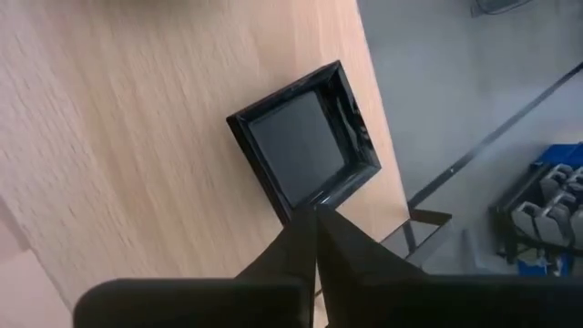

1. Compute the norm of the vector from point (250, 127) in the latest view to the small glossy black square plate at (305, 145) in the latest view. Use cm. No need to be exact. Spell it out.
three centimetres
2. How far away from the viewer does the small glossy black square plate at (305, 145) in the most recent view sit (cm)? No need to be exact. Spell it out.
fifteen centimetres
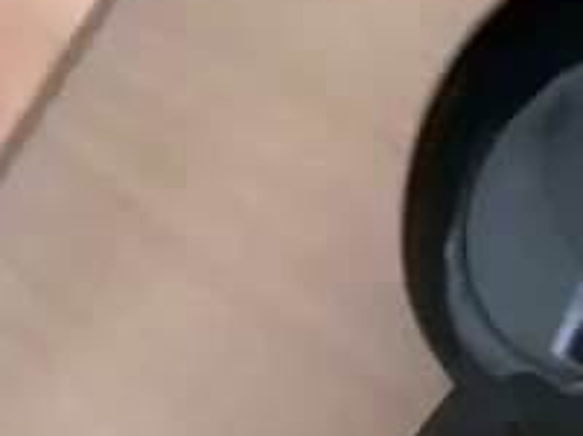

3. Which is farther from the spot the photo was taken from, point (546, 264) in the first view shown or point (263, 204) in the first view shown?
point (546, 264) in the first view shown
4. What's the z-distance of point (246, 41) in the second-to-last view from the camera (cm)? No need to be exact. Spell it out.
fifteen centimetres
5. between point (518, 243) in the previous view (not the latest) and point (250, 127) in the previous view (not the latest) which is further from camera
point (518, 243) in the previous view (not the latest)
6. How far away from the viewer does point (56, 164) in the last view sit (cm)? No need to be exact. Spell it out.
sixteen centimetres
